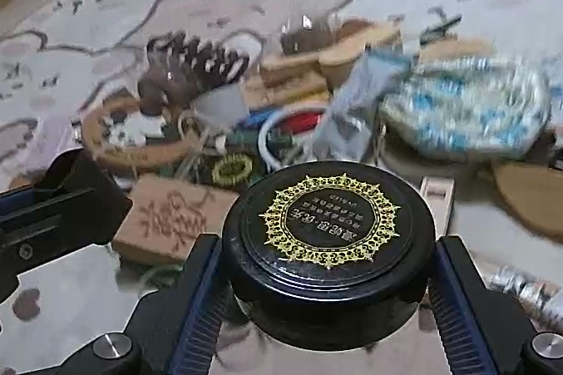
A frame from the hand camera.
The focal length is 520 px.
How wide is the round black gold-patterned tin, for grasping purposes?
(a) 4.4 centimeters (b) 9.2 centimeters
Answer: a
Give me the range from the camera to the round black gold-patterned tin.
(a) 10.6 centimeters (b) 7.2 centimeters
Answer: a
